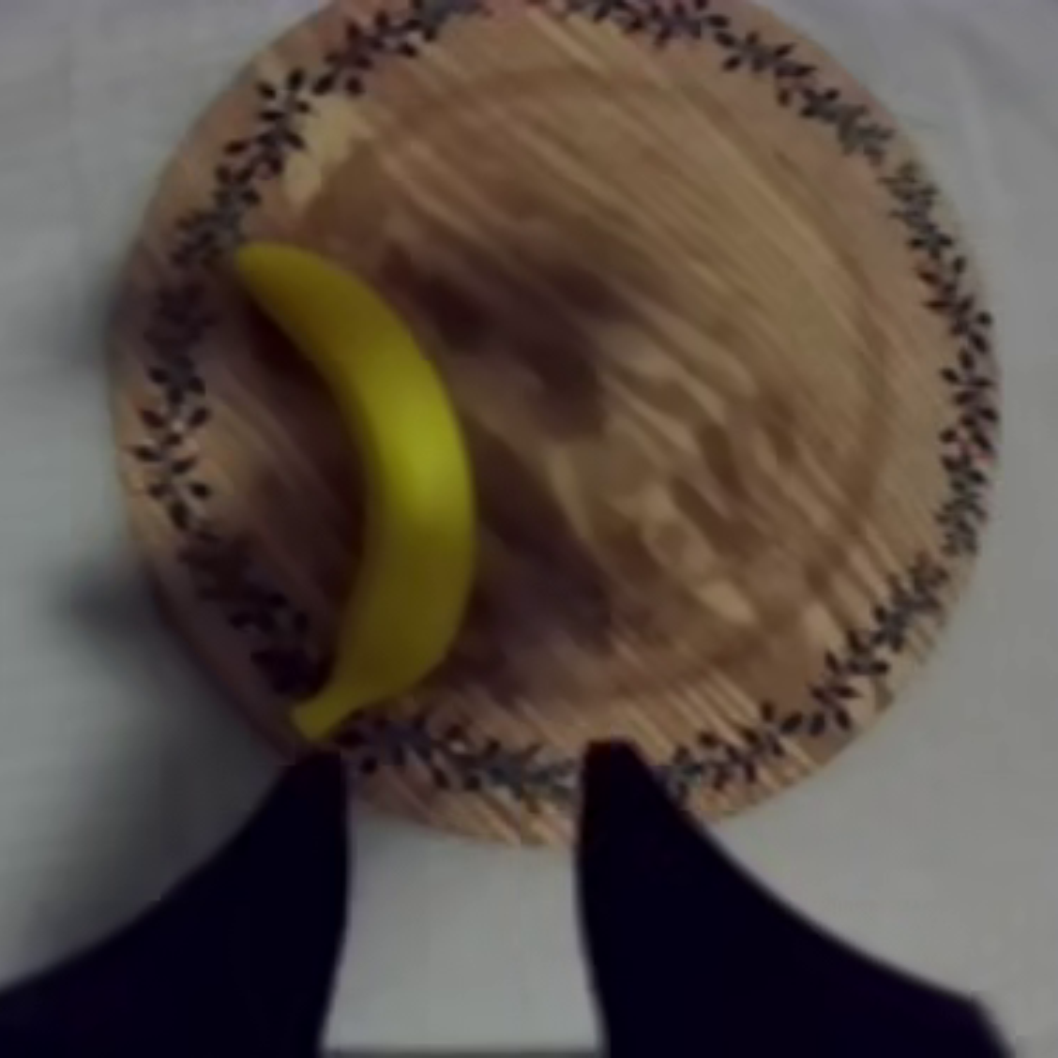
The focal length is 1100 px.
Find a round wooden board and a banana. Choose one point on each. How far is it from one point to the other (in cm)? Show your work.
Round wooden board: at (741, 370), depth ≈ 35.8 cm
Banana: at (386, 519), depth ≈ 30.5 cm
Difference in the image plane ≈ 12.3 cm
Depth difference = 35.8 - 30.5 = 5.3 cm
Straight-line distance = √(difference in the image plane² + depth difference²) = √(12.3² + 5.3²) = 13.4 cm
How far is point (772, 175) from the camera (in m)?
0.360
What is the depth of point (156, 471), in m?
0.315
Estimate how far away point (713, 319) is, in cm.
35.7
